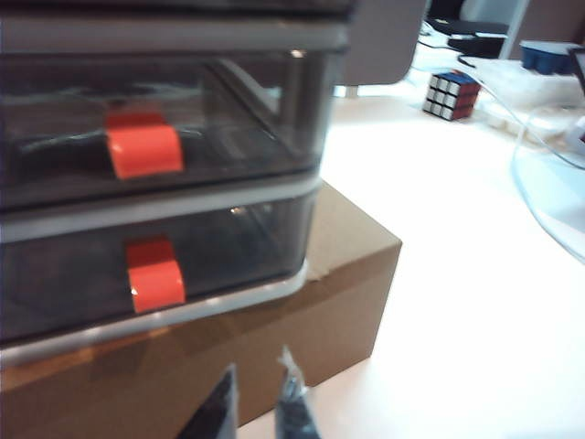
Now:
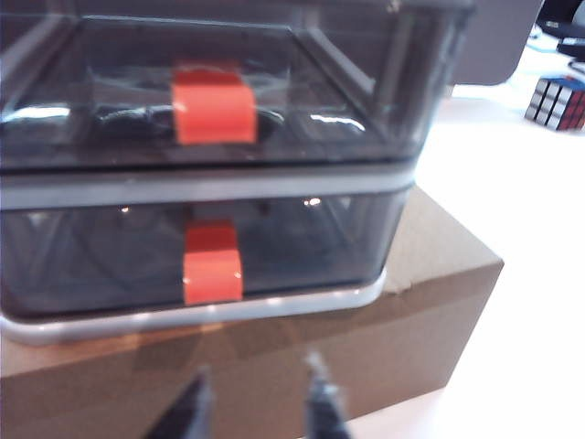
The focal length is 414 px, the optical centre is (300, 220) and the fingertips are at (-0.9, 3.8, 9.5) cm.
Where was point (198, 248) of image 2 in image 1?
[140, 264]
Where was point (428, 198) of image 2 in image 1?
[336, 195]
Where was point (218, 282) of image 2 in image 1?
[163, 290]
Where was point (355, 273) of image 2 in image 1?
[280, 268]
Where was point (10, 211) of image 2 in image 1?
out of view
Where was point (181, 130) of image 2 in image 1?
[118, 167]
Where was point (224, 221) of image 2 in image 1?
[159, 236]
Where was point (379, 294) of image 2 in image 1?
[304, 282]
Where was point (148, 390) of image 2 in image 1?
[106, 396]
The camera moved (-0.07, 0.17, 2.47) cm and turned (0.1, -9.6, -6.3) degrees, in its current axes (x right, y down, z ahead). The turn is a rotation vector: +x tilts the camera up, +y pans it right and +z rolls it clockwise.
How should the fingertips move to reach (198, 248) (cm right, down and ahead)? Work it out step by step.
Same point in image 1: (140, 264)
Lens distortion: small
Without the rotation = (140, 264) rotated by (-0.1, 9.6, 6.3) degrees = (212, 249)
Parallax in x = 212 − 198 = 14 px
Pixels from centre = 212 − 300 = -88 px
Depth = (focal length × move right − pixels from centre × move ahead) / parallax = (414 × (-0.07) − (-88) × 2.47) / 14 = (-28.98 − (-217.36)) / 14 = 188.38 / 14 = 13.5 cm
Right of the camera = (x − centre x) × depth / focal length = (198 − 300) × 13.5 / 414 = -3.3 cm
Down from the camera = (y − centre y) × depth / focal length = (248 − 220) × 13.5 / 414 = 0.9 cm
From the fingertips = (right, down, depth) − fingertips = (-3.3, 0.9, 13.5) − (-0.9, 3.8, 9.5) = (-2.4, -2.9, 4.0) cm
Is that point where the fingertips would close? no
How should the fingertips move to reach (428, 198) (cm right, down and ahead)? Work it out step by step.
Same point in image 1: (336, 195)
Lens distortion: small, but there's too little parallax to triangulate reliably
Depth by eye ≈ 22.6 cm
Right of the camera = (x − centre x) × depth / focal length = (428 − 300) × 22.6 / 414 = 7.0 cm
Down from the camera = (y − centre y) × depth / focal length = (198 − 220) × 22.6 / 414 = -1.2 cm
From the fingertips = (right, down, depth) − fingertips = (7.0, -1.2, 22.6) − (-0.9, 3.8, 9.5) = (7.9, -5.0, 13.1) cm
Is that point where the fingertips would close? no
